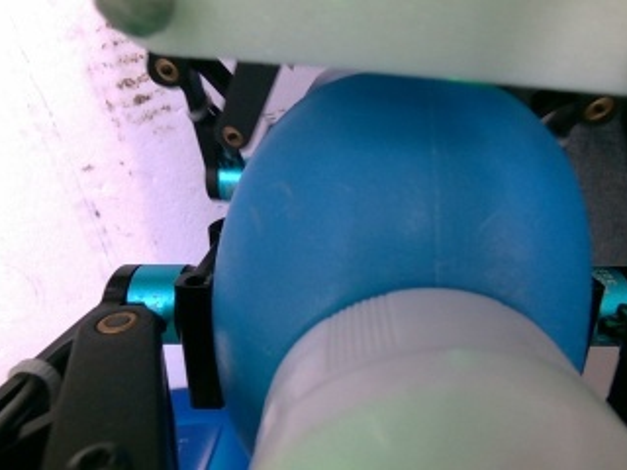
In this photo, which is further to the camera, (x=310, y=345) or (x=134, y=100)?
(x=134, y=100)

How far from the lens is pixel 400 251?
7.2 centimetres

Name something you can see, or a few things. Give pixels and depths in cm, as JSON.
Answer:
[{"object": "white cap", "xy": [445, 392], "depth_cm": 5.0}]

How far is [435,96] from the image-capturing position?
0.260 ft

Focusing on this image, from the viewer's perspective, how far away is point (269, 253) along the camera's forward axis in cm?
7.9

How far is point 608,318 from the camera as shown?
0.302 feet

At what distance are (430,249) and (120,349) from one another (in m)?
0.059

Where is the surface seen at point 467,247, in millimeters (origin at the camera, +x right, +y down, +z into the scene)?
(26, 2, 72)

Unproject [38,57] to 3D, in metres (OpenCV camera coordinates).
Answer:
(-0.169, -0.109, 0.266)

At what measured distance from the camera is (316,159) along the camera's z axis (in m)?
0.077

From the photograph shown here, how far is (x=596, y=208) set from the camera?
0.352m

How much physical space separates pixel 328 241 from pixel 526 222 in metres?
0.035

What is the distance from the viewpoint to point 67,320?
1.078 ft

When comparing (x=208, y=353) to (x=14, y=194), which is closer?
(x=208, y=353)

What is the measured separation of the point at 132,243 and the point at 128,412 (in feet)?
0.860

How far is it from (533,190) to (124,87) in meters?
0.265

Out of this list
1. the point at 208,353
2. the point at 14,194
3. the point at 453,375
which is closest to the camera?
the point at 453,375

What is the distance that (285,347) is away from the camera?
7.6 cm
